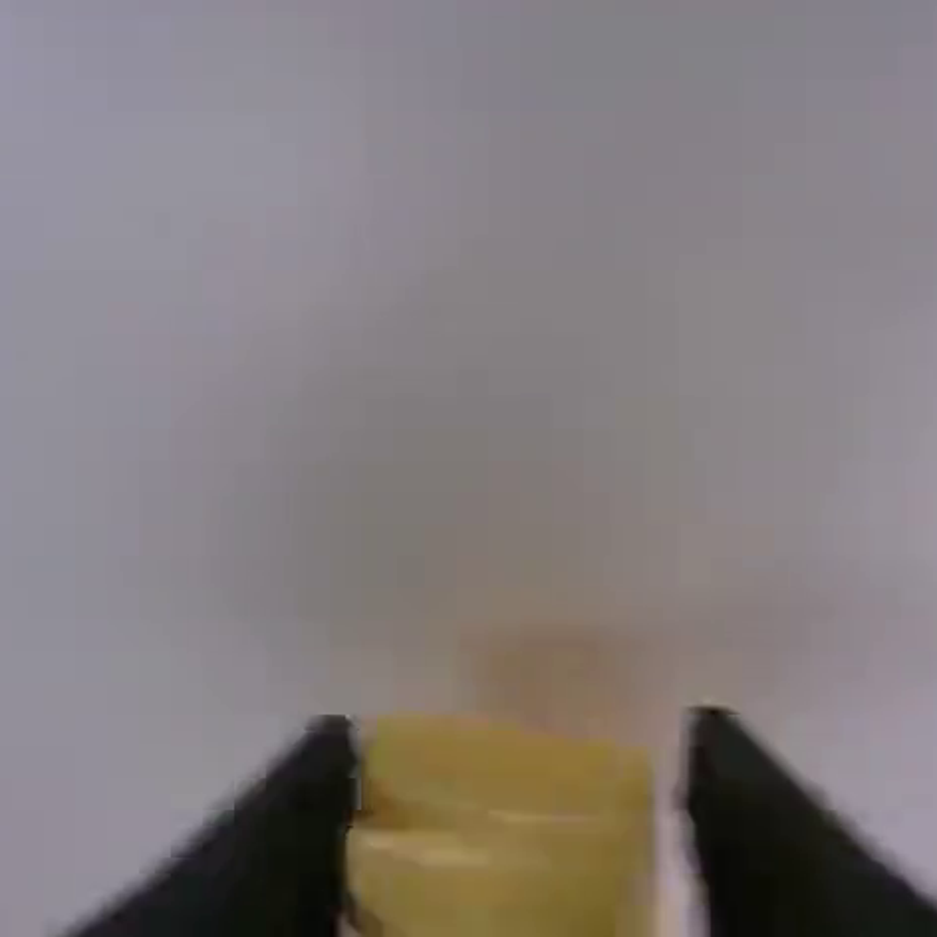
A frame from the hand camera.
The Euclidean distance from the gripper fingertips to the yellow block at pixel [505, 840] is 11 millimeters.
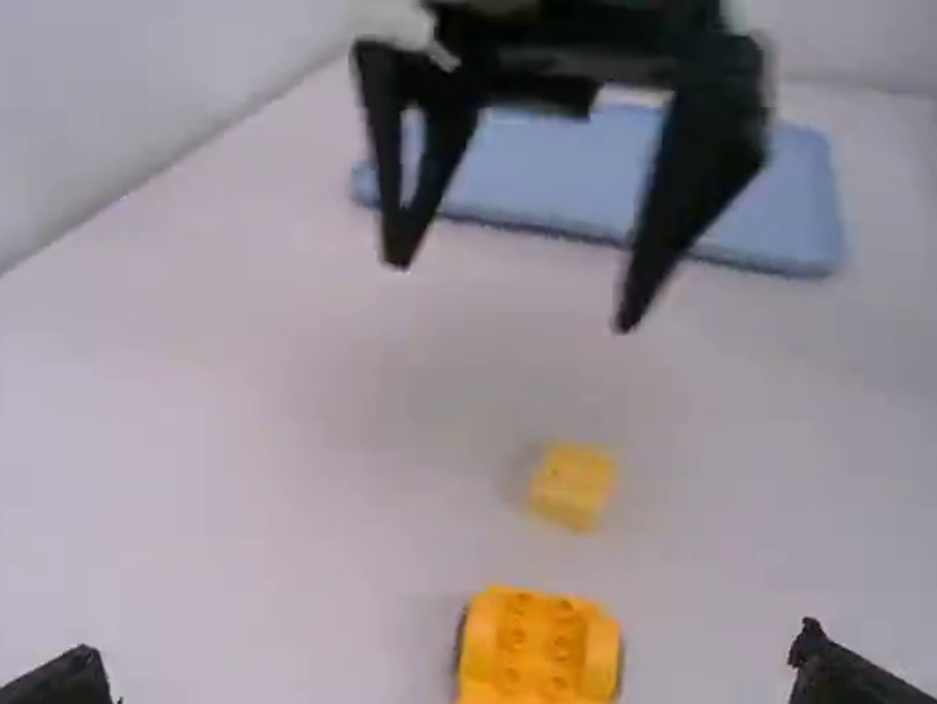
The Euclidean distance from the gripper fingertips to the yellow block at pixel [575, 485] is 230 millimeters.
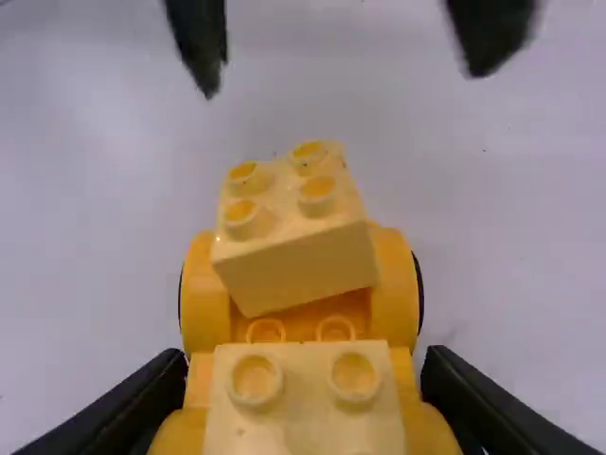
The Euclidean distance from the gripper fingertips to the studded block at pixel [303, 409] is 33 millimeters.
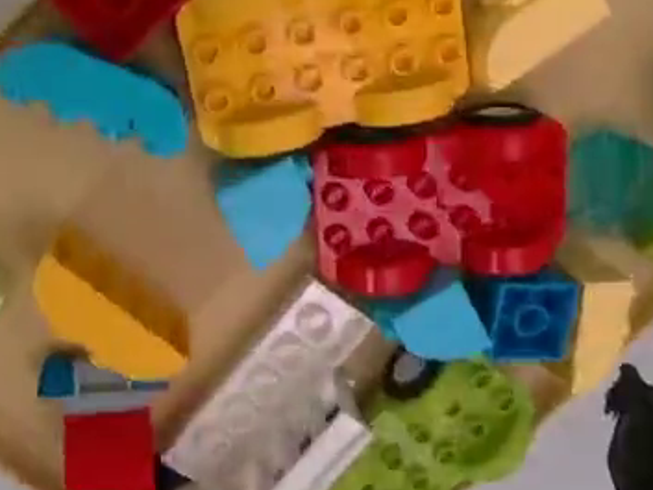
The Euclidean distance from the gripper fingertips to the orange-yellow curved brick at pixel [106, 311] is 161 millimeters.
